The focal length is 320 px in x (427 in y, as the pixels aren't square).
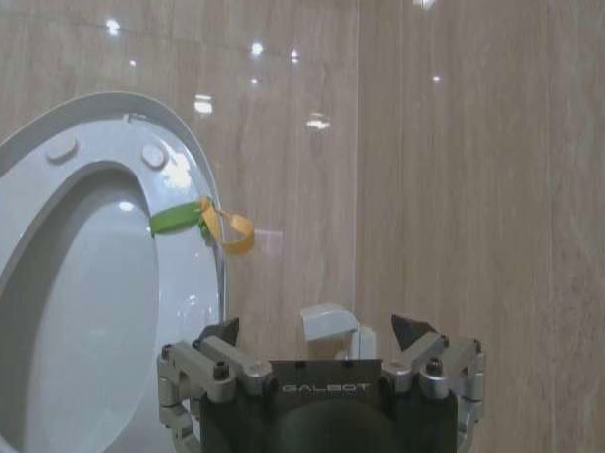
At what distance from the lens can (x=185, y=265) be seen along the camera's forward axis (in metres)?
0.438

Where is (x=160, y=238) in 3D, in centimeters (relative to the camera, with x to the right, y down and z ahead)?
(-20.2, 1.3, 44.8)

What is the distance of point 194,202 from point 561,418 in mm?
460

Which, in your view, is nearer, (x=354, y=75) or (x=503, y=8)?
(x=503, y=8)

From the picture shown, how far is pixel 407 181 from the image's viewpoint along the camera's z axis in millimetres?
573

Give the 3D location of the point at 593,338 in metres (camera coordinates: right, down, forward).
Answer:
(0.238, 0.069, 0.251)

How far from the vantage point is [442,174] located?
46.5cm

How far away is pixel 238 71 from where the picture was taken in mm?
829

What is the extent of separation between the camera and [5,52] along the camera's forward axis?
735 millimetres

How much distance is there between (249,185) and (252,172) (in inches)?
1.12

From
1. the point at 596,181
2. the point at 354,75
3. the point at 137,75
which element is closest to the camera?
the point at 596,181

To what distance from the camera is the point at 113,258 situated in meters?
0.481

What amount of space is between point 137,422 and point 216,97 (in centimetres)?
61.4

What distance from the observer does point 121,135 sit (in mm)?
507

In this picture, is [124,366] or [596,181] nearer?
[596,181]

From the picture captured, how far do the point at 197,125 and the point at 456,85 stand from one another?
606 millimetres

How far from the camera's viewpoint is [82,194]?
48.3 cm

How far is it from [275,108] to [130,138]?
41.4cm

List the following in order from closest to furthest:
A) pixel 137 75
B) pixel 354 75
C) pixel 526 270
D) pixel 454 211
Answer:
pixel 526 270 < pixel 454 211 < pixel 137 75 < pixel 354 75

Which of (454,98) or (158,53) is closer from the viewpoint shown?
(454,98)

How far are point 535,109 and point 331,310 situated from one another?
0.489 meters

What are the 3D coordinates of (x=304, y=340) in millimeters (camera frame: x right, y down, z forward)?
(7, 222, 815)

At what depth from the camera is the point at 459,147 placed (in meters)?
0.429
